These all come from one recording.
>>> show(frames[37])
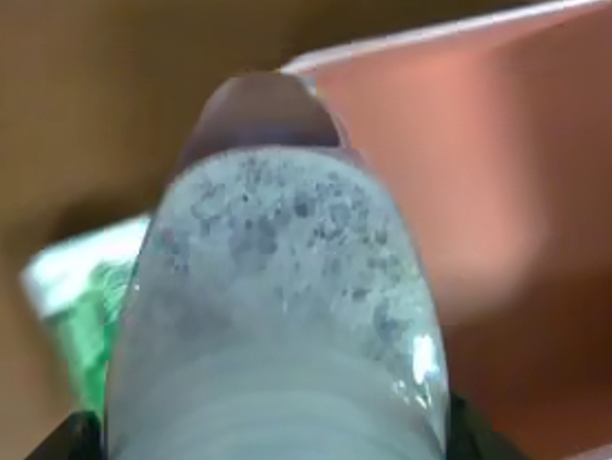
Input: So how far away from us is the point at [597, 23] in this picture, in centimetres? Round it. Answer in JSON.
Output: {"result_cm": 34}
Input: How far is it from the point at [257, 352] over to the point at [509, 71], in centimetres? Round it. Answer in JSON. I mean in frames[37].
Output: {"result_cm": 35}
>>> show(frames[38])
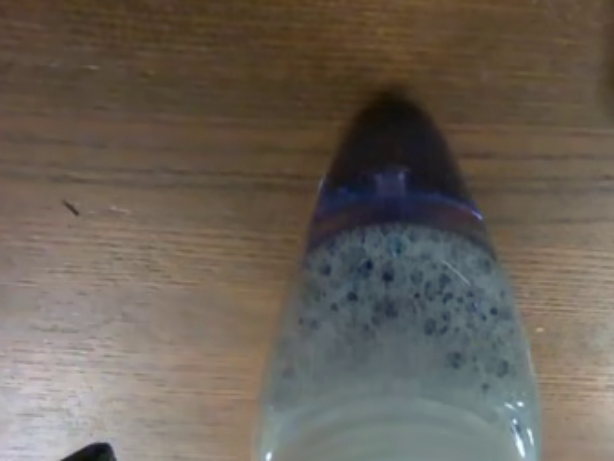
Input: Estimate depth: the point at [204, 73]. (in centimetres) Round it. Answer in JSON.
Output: {"result_cm": 18}
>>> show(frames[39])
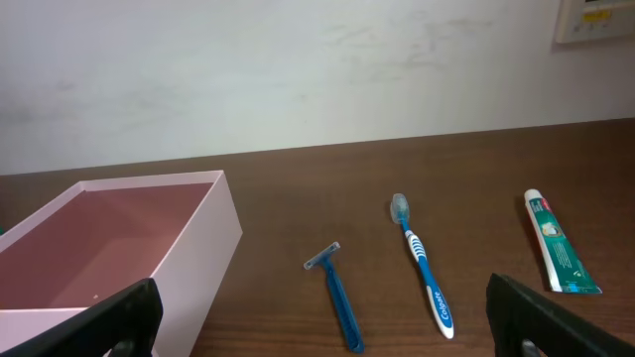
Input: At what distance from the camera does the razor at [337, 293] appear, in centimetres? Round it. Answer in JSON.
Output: {"result_cm": 30}
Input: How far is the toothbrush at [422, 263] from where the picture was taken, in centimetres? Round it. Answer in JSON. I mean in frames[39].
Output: {"result_cm": 31}
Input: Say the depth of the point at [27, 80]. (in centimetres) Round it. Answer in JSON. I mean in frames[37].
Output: {"result_cm": 35}
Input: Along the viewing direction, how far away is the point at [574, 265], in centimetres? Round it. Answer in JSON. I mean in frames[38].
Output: {"result_cm": 18}
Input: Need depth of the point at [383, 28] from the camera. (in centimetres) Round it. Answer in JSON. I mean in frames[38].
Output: {"result_cm": 17}
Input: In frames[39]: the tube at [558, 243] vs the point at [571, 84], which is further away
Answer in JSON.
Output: {"result": "point at [571, 84]"}
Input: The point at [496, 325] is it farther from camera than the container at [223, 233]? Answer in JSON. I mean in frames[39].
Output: {"result": false}
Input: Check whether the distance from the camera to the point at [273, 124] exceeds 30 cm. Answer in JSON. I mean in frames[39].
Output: {"result": true}
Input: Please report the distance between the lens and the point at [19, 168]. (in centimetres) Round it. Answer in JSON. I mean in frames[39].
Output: {"result_cm": 72}
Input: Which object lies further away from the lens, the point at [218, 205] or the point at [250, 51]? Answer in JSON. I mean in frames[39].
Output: {"result": "point at [250, 51]"}
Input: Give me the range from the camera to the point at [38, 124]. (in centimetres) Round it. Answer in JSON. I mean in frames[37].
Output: {"result_cm": 35}
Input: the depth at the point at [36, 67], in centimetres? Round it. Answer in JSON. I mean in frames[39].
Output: {"result_cm": 61}
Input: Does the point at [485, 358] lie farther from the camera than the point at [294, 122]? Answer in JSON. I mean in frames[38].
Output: {"result": false}
